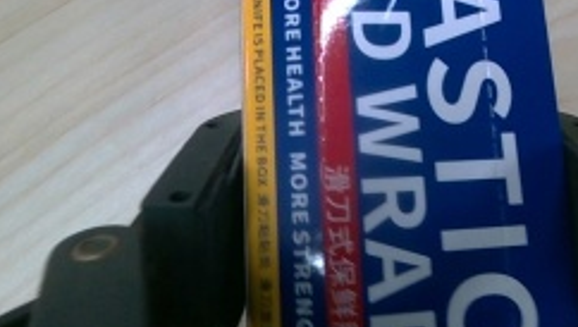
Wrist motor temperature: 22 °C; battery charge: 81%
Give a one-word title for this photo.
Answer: Packaging
camera to the spot at [194, 32] distance pls
Reply in plain English.
Answer: Close to 0.136 metres.
What is the depth value of the box at [412, 68]? Reply in plain English.
Answer: It's about 0.085 metres away.
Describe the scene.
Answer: A mostly blue box with red and yellow bands and large white lettering is seen close up, between dark gripper parts. Behind it is a pale surface with a wood-like grain.
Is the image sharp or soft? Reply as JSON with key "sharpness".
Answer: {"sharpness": "soft"}
Please report the distance between the lens and the spot at [304, 20]. Reply in plain English.
Answer: Approximately 0.087 metres.
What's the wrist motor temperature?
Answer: 22 °C
